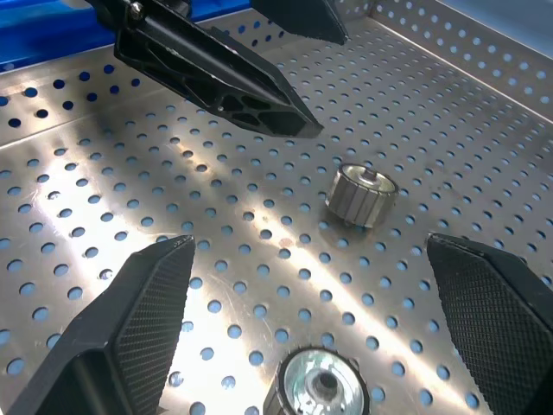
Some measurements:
Does the metal roller @ (361, 194) measure less than 1 cm from side to side?
[A] Yes
[B] No
B
